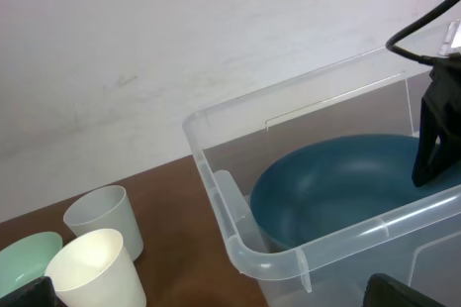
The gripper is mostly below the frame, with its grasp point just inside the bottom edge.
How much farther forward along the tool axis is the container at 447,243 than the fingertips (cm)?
around 7.7 cm
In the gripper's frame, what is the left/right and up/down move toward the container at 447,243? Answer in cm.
13.3 cm right and 4.1 cm down
